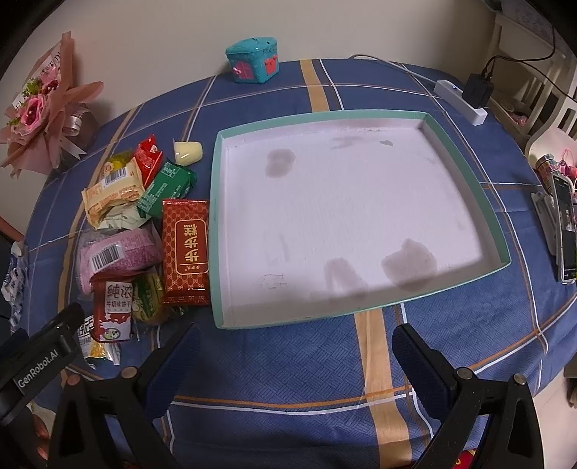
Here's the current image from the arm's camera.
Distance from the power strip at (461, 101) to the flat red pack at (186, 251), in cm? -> 50.6 cm.
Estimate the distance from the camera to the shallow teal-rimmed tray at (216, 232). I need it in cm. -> 20.2 cm.
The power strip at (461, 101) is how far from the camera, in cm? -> 28.6 cm.
